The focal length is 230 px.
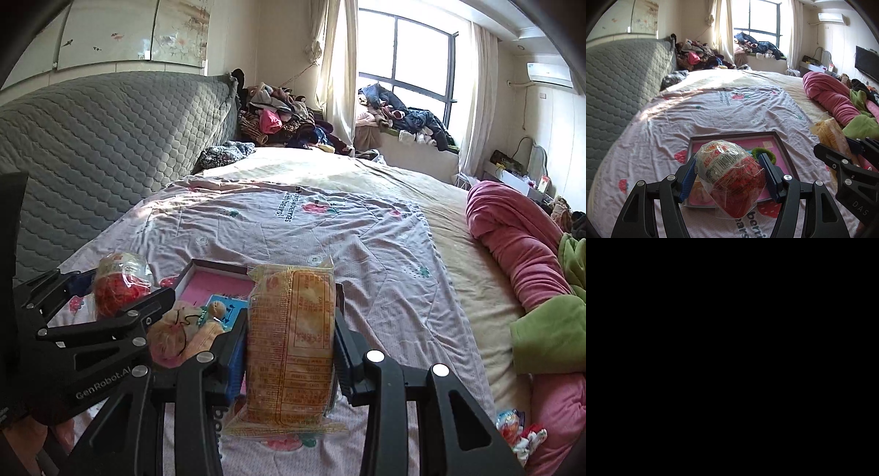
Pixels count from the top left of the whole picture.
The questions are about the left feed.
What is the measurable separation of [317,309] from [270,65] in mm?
2808

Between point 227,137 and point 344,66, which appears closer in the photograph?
point 227,137

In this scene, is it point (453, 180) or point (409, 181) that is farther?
point (453, 180)

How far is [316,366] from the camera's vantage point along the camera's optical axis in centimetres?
9.0

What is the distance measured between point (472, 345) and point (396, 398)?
0.435 metres

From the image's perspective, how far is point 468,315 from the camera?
0.375 metres

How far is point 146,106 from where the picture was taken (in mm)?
663

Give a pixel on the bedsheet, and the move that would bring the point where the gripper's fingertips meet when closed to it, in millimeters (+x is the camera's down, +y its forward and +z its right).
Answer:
[329, 234], offset (-90, 427, 96)

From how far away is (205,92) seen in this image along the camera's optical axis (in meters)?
1.044

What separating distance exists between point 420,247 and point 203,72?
5.996 feet

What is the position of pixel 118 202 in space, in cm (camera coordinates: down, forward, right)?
(-20.4, 64.6, -65.2)

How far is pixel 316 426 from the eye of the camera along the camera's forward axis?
0.084m

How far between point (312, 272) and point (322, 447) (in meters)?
0.253

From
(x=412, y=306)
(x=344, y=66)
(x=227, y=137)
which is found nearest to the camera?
(x=412, y=306)

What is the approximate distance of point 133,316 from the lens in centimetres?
10.3

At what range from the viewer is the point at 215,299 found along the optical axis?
39.8 cm

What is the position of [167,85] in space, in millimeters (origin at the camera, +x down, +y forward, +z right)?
(-856, 758, -622)

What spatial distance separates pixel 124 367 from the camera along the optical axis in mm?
72
